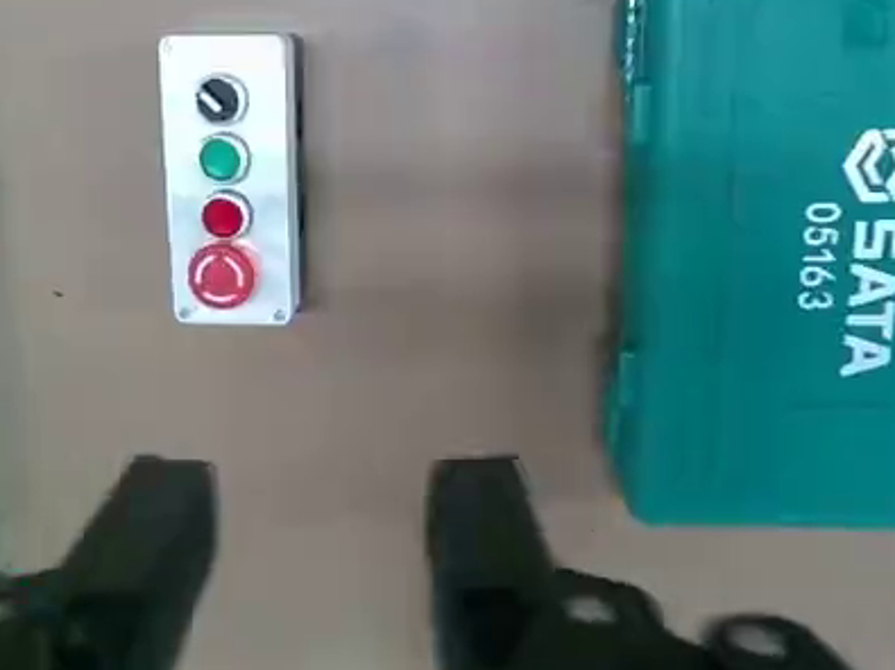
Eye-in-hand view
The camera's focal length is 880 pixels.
### To grasp the larger red emergency stop button at (220,272), what opening width is needed? Tell me briefly.
Looks like 3.8 cm.

### Distance, the green button at (220,159) to the larger red emergency stop button at (220,272)? Tell me briefly.
They're about 6.5 cm apart.

### how far away is the green button at (220,159) from the camera in this shot
Tell me briefly.
Estimated at 49.4 cm.

